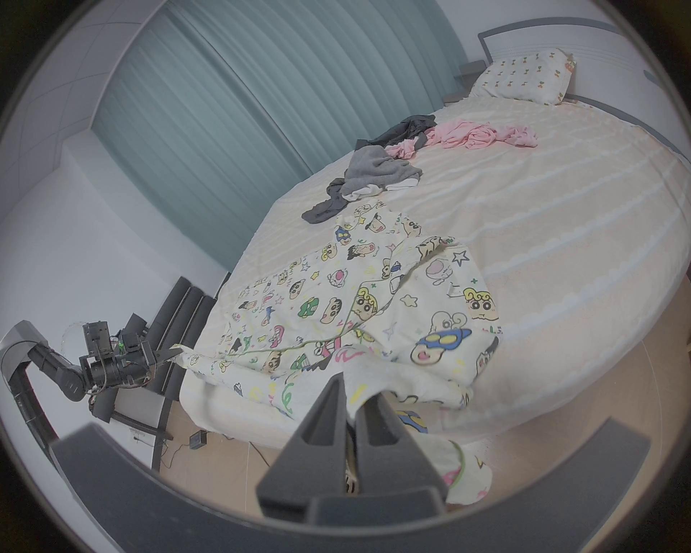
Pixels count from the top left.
The camera depth at point (475,385) is 5.7 inches.
Measured from the camera, point (213,417) is 12.0 inches away.
Seen from the camera, of point (351,318) and point (403,196) the further one is point (403,196).
Point (264,138) appears at a camera distance of 49.9 inches.
The distance between the lens and point (389,290) is 10.4 inches.
Looking through the camera, point (486,171) is about 12.0 inches away.
